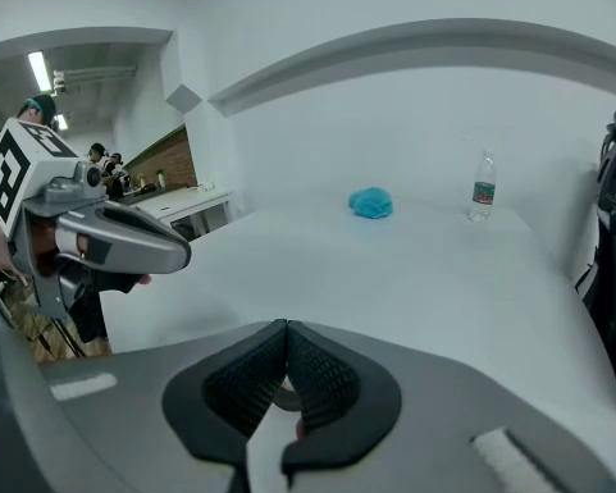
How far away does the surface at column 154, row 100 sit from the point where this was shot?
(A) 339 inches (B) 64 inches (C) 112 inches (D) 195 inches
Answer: (B)
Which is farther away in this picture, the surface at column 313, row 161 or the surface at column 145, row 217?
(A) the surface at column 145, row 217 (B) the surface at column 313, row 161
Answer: (B)
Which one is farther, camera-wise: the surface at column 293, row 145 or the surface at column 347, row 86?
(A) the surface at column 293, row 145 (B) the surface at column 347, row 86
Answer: (A)
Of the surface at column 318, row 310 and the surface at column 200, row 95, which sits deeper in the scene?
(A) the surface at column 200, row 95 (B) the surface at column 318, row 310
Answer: (A)
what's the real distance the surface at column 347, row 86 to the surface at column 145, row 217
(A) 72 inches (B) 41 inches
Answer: (B)
